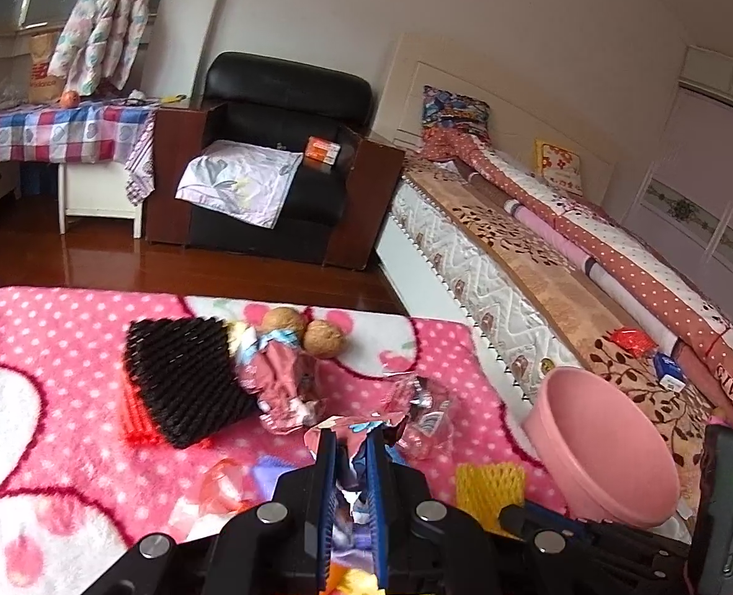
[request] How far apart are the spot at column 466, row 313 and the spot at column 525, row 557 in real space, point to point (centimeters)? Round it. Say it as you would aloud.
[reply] Ninety-four centimetres
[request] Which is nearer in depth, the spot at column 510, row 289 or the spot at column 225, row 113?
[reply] The spot at column 510, row 289
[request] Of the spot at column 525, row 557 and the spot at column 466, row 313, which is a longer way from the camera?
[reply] The spot at column 466, row 313
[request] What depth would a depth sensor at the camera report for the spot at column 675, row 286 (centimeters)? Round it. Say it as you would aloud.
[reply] Sixty-four centimetres
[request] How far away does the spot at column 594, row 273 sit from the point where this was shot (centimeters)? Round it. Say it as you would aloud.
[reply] Eighty-seven centimetres
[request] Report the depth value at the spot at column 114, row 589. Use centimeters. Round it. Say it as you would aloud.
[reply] Four centimetres
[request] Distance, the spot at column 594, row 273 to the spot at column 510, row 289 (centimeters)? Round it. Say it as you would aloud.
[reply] Twenty-eight centimetres
